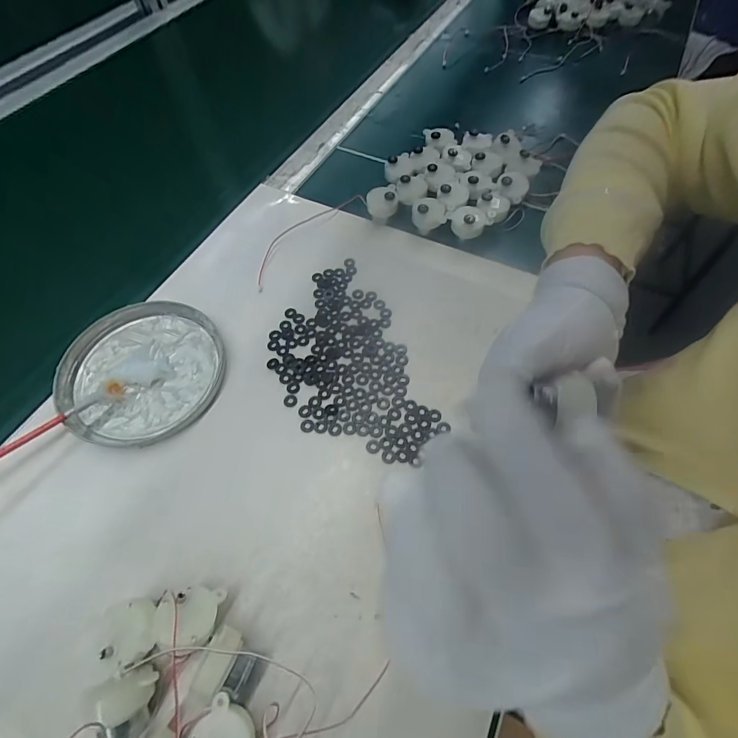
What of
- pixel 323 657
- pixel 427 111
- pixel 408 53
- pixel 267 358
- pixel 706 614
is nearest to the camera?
pixel 706 614

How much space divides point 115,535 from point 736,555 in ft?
1.19

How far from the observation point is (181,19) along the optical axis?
2.059 feet

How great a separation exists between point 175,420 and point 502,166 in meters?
0.40

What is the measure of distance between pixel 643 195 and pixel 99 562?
436 mm

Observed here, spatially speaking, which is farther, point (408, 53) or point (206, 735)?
point (408, 53)

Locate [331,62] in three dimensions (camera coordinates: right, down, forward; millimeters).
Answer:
(-98, -809, 993)

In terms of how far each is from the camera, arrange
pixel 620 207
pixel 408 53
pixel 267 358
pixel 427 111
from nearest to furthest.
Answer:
pixel 620 207, pixel 267 358, pixel 427 111, pixel 408 53

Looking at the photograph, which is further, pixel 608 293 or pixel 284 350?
pixel 284 350

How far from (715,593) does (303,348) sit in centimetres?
29.4

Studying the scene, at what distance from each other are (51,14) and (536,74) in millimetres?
893

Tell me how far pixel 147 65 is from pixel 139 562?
2.529 feet

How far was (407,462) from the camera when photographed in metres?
0.28

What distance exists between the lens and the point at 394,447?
28.4cm

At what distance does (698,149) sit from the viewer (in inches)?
10.14

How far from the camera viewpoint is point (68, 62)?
0.57 meters

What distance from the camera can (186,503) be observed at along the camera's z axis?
271 millimetres

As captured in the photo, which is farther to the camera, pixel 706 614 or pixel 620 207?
pixel 620 207

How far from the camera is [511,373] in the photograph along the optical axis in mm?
176

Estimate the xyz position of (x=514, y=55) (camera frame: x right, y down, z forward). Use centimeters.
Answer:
(21.2, -45.6, 54.8)

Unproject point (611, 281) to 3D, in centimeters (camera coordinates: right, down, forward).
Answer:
(14.0, -5.1, 21.8)

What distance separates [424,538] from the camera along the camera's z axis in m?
0.12

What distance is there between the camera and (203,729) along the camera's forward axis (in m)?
0.19
